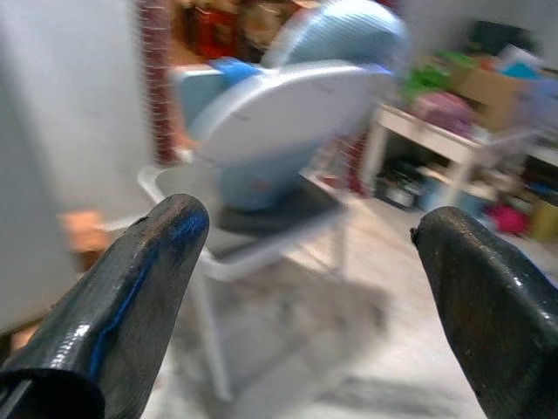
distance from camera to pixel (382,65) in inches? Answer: 25.1 inches
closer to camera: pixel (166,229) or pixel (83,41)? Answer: Pixel (166,229)
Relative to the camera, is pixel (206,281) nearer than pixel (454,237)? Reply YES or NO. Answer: NO
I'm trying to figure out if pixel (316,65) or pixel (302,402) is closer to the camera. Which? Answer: Pixel (316,65)
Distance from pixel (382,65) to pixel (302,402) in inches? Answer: 29.9 inches
